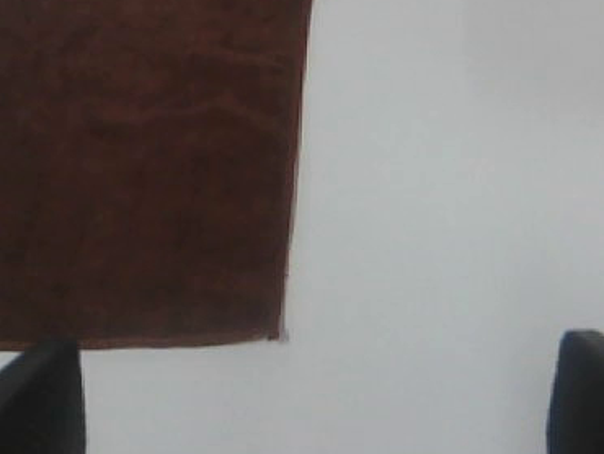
Query: Now determine: the spot at (216, 154) or the spot at (10, 445), which is farther from the camera?
Result: the spot at (216, 154)
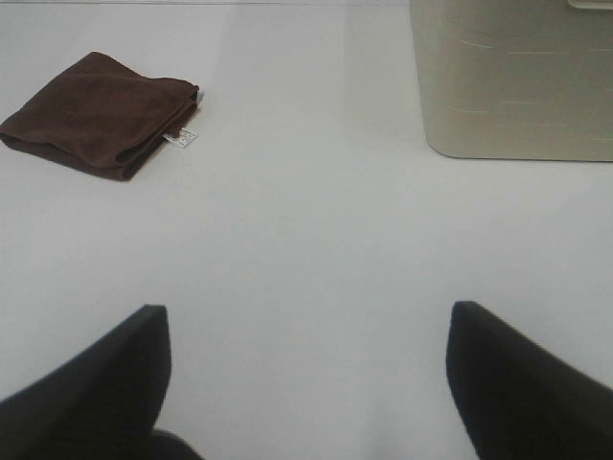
Query: Now determine: the spot at (496, 424) or the spot at (578, 332), which is farther from the camera?
Result: the spot at (578, 332)
